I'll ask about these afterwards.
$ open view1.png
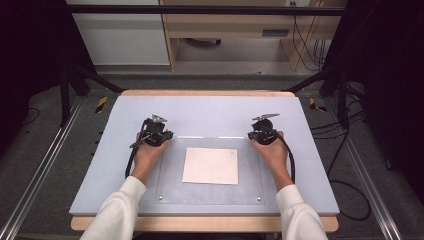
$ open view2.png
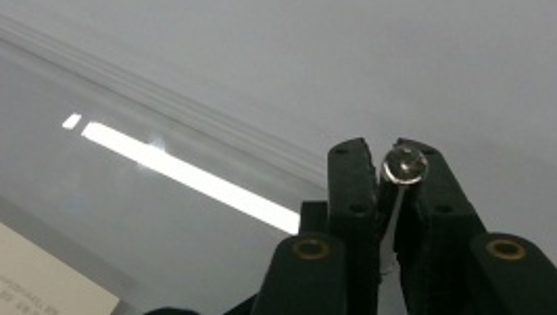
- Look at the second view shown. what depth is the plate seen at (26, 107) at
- About 0.160 meters.
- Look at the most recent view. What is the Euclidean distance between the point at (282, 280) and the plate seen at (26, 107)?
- About 0.131 meters.
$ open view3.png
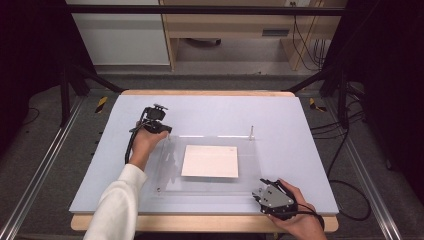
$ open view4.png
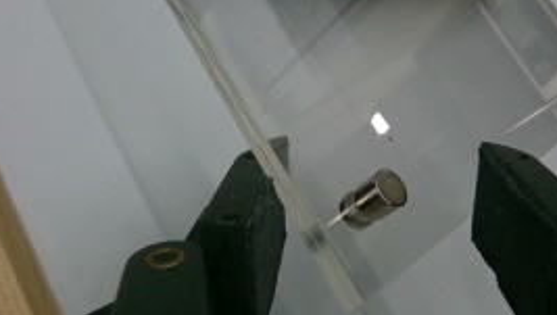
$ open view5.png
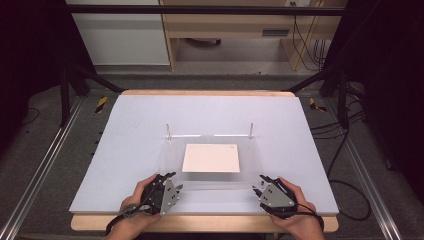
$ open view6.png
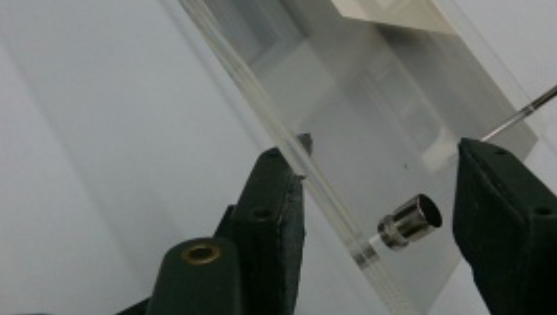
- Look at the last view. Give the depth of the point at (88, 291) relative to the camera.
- About 0.140 meters.
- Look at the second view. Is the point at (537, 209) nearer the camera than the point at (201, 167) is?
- Yes.
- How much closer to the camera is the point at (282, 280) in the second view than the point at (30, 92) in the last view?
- 0.092 meters.
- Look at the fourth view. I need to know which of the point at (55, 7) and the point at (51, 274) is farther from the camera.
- The point at (55, 7).
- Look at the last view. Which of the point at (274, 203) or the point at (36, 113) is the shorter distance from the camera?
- The point at (274, 203).
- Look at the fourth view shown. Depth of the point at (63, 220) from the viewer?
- About 0.126 meters.
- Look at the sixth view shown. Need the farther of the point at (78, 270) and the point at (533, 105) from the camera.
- The point at (533, 105).
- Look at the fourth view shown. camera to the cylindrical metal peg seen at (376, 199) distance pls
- About 0.122 meters.
